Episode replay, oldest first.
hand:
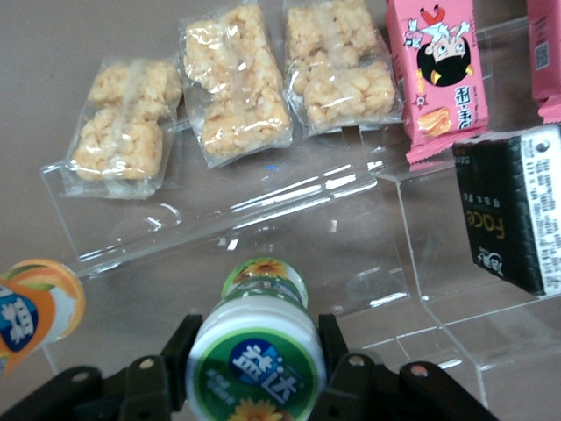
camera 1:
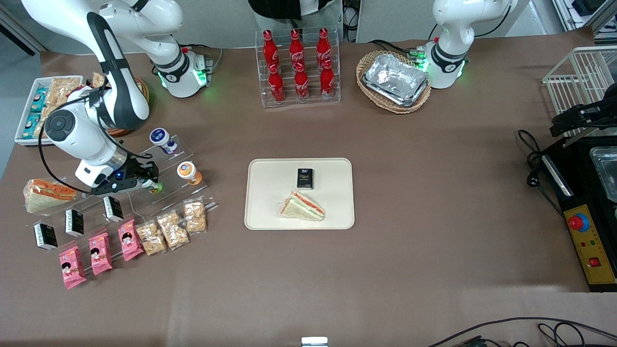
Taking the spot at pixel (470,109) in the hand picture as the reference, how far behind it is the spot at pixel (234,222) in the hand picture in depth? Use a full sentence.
The spot at pixel (234,222) in the hand picture is farther from the camera than the spot at pixel (470,109) in the hand picture by 73 mm.
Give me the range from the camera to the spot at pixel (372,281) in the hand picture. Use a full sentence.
From where the picture was taken, the spot at pixel (372,281) in the hand picture is about 294 mm away.
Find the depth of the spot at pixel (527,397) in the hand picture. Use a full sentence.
The distance from the camera to the spot at pixel (527,397) in the hand picture comes out to 306 mm.
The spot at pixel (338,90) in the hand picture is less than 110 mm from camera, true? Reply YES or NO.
NO
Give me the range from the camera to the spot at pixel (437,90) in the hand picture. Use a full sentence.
The scene depth at the spot at pixel (437,90) in the hand picture is 212 mm.
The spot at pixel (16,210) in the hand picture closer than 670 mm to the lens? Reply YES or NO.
YES
